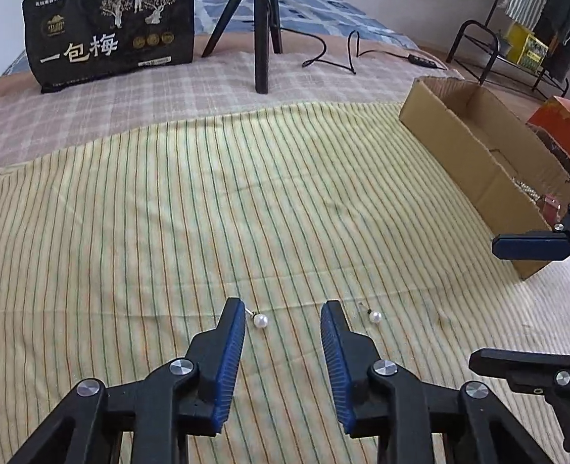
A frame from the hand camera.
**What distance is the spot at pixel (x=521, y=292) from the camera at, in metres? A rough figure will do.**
0.24

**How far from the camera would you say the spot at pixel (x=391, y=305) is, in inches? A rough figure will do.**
8

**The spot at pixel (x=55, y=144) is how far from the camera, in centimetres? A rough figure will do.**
24

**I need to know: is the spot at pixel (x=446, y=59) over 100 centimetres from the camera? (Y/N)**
Y

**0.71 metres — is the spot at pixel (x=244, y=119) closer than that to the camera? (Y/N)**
Y

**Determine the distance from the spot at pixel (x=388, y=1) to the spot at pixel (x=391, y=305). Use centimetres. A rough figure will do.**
195

